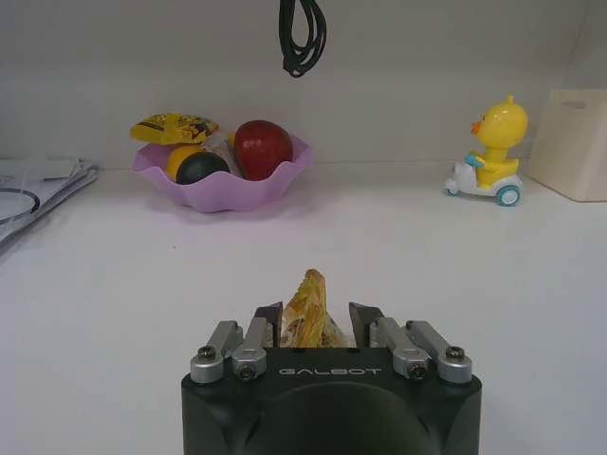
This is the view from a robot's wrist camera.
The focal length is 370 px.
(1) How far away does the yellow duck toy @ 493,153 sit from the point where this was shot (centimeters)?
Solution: It's roughly 44 centimeters from the lens.
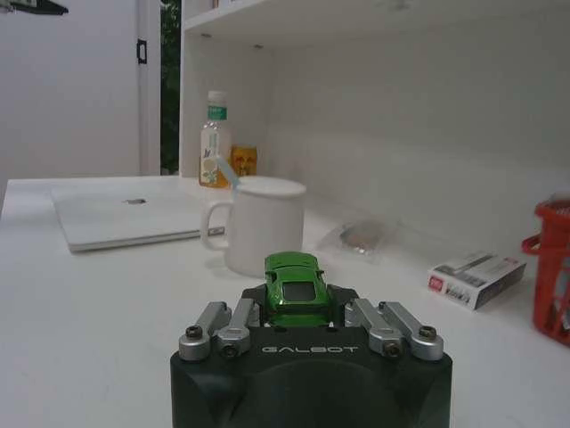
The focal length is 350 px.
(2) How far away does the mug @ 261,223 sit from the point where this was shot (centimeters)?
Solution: It's roughly 36 centimeters from the lens.
